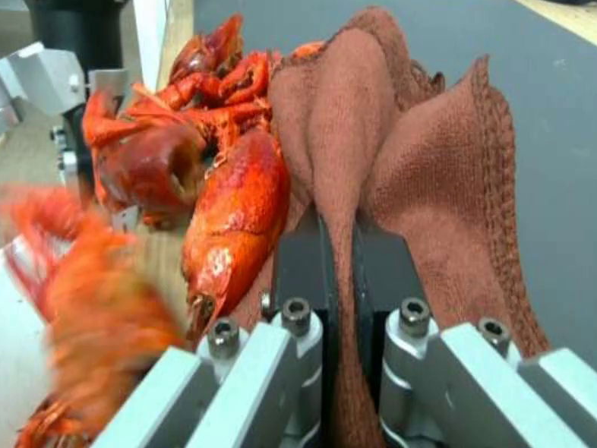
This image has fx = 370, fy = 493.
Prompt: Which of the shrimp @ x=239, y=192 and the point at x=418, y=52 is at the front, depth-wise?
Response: shrimp @ x=239, y=192

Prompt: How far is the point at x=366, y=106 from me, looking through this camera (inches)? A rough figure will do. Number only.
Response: 6

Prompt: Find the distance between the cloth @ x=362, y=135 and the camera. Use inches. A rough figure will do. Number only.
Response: 6

